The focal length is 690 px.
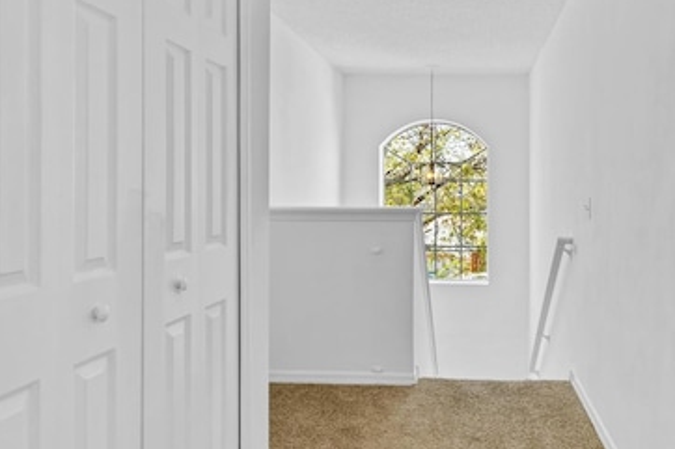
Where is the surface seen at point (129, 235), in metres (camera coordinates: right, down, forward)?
(-0.48, 0.02, 1.73)

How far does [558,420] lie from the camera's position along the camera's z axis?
3.27 meters

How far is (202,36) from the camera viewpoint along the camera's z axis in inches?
83.0

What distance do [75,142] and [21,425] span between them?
56 cm

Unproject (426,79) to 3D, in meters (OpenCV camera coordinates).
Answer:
(0.94, -1.54, 7.14)

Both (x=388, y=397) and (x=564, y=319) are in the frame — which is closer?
(x=388, y=397)

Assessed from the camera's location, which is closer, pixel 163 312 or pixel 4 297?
pixel 4 297

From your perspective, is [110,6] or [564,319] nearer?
[110,6]

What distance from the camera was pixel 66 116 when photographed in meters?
1.47

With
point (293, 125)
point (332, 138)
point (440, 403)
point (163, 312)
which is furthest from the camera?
point (332, 138)

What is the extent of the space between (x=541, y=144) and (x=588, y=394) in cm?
287

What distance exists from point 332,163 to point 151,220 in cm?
509

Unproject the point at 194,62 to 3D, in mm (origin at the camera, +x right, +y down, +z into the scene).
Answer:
(-406, -474, 2064)

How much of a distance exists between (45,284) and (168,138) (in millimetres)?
614

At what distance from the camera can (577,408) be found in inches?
135

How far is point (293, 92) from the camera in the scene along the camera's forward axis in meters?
5.40

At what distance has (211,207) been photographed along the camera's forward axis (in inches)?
87.3

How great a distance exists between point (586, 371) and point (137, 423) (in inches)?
96.0

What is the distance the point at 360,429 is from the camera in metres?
3.27

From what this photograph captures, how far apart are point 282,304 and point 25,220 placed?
9.08ft

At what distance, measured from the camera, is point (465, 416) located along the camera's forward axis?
11.1ft

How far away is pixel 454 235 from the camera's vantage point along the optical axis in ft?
24.2

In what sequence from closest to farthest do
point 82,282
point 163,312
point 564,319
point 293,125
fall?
1. point 82,282
2. point 163,312
3. point 564,319
4. point 293,125
